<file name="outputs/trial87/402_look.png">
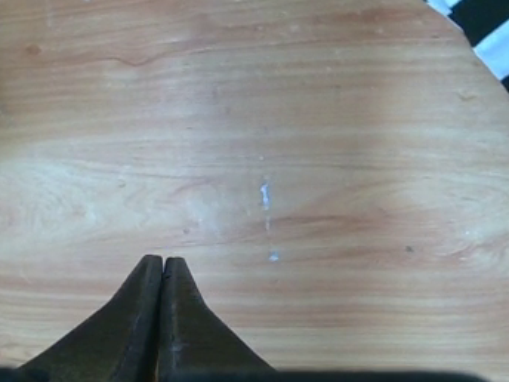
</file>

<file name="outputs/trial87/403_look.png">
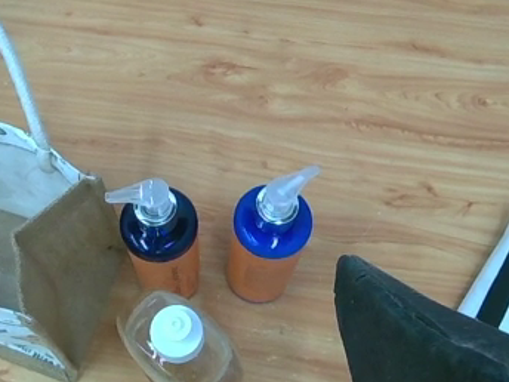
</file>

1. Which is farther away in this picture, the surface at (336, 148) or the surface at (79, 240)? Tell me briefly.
The surface at (336, 148) sits farther back.
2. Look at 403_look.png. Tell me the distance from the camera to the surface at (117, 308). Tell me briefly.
About 50.7 centimetres from the camera.
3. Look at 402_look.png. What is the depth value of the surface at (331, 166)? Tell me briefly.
Looks like 27.5 centimetres.
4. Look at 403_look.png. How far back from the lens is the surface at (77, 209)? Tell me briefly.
Close to 41.0 centimetres.
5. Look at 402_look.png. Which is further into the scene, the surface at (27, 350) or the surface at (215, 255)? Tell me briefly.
I'd go with the surface at (27, 350).
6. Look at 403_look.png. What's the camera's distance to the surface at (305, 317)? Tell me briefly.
51.8 centimetres.
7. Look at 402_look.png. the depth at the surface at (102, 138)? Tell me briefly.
The depth is 29.9 centimetres.
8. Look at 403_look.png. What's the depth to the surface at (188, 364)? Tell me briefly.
The depth is 33.2 centimetres.
